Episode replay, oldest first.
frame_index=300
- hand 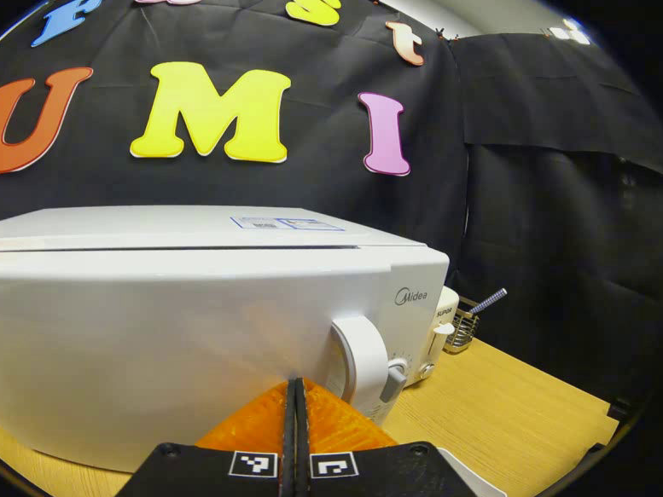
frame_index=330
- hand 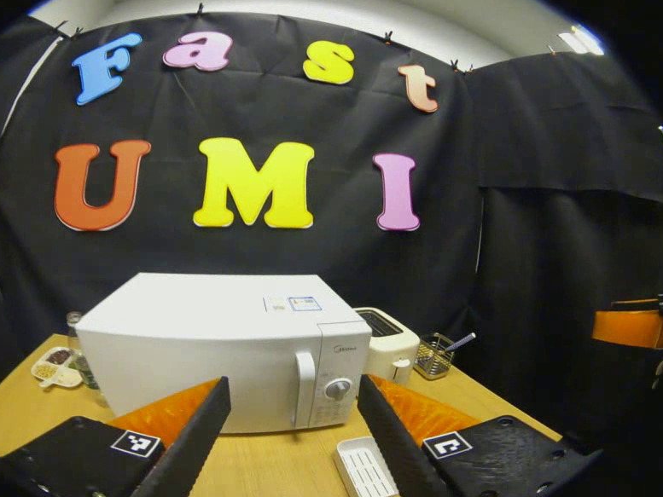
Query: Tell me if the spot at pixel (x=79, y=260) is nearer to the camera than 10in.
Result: no
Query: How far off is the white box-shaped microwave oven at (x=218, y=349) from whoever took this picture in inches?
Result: around 10.6in
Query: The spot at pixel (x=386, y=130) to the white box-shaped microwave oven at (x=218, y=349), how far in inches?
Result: around 35.0in
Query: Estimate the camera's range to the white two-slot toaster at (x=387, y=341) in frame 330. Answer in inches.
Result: around 17.6in
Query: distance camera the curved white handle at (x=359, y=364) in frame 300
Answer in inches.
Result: around 4.6in
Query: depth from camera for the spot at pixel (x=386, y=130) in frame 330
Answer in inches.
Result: around 33.5in
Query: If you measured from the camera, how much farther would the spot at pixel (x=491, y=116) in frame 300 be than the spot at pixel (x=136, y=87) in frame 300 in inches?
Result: around 16.1in
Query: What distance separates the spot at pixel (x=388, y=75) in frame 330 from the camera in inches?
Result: around 32.8in
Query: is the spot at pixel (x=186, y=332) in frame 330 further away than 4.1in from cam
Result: yes
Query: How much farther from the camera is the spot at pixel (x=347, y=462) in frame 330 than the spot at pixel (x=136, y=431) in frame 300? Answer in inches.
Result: 7.9in
